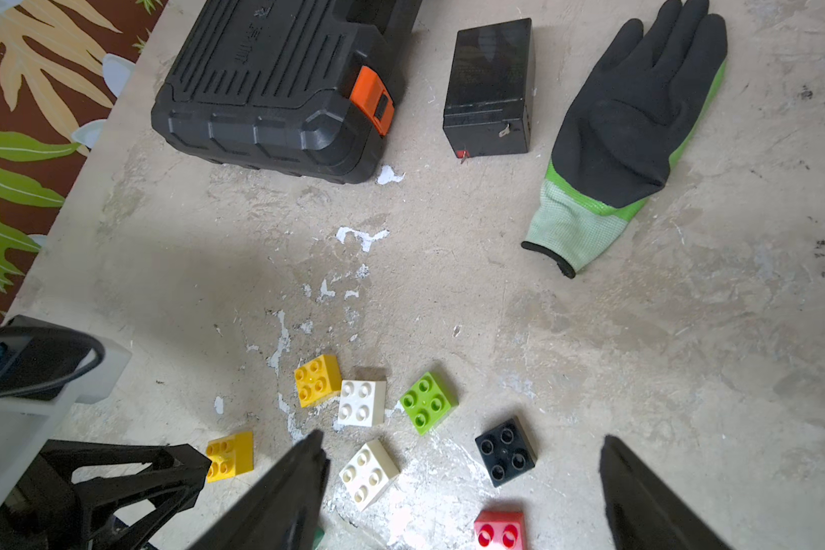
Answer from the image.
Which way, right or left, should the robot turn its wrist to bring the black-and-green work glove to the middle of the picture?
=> right
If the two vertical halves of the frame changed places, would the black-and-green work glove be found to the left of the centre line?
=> yes
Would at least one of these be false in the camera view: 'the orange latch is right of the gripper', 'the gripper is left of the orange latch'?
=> yes
